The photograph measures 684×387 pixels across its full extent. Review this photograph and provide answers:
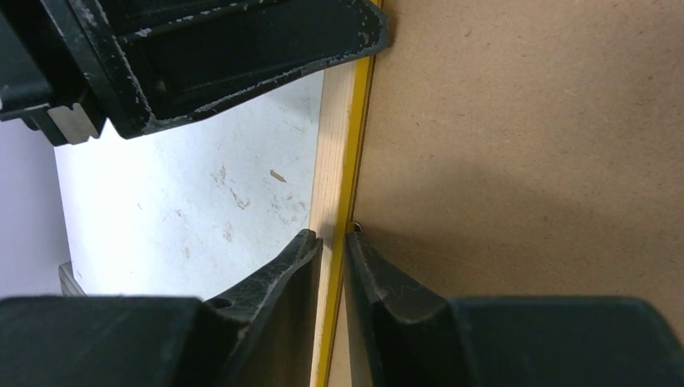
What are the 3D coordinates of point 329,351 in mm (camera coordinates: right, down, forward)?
(-6, 83, 188)

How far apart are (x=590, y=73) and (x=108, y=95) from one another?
12.0 centimetres

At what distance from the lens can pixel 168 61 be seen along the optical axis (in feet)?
0.297

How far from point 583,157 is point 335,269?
0.110 m

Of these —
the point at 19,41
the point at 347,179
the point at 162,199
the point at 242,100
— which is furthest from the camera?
the point at 162,199

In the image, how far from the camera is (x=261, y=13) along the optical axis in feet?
0.321

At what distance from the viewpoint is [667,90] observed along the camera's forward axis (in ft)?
0.275

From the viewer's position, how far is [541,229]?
0.351 ft

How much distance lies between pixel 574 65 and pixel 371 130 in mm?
69

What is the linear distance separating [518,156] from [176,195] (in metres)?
0.242

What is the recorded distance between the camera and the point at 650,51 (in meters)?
0.085

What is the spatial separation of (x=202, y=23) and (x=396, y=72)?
0.217 feet

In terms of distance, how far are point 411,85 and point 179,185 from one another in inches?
7.92

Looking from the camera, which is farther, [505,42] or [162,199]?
[162,199]

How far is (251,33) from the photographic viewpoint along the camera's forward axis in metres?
0.098

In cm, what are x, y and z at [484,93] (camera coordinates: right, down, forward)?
(4.4, -3.1, 11.0)

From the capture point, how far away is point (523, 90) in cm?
10.4

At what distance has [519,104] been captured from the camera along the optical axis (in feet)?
0.344

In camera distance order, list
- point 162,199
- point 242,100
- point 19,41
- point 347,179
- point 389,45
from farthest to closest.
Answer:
point 162,199
point 347,179
point 389,45
point 242,100
point 19,41

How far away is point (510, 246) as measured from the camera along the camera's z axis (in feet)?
0.375

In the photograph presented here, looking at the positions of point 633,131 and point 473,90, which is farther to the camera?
point 473,90

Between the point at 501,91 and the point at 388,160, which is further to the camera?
the point at 388,160

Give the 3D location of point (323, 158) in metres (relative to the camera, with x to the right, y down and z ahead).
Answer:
(-0.008, -0.015, 0.158)
